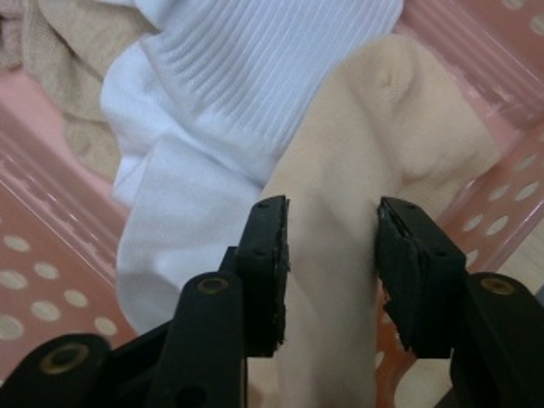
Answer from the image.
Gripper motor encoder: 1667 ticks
The beige sock at pixel (381, 109) to the basket wall at pixel (534, 135), how far? (in cm)
6.7

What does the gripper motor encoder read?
1667 ticks

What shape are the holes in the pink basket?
Round or oval

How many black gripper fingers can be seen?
There are two black gripper fingers.

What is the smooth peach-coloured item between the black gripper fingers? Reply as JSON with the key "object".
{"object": "sock"}

